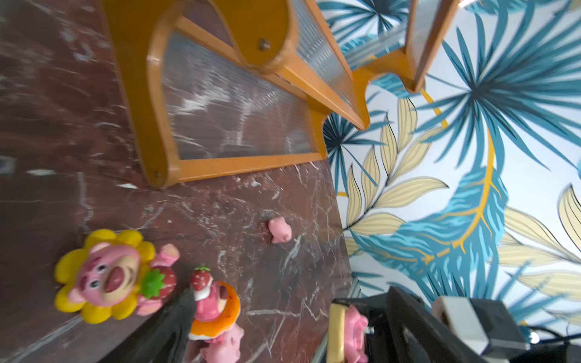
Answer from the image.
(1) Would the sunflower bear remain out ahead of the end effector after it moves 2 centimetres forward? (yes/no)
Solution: yes
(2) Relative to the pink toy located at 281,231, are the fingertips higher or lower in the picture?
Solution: lower
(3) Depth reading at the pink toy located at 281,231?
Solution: 33.7 centimetres
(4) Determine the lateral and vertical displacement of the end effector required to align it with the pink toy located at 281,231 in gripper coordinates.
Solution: 1.4 centimetres to the left; 13.4 centimetres down
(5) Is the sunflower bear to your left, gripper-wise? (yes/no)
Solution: yes
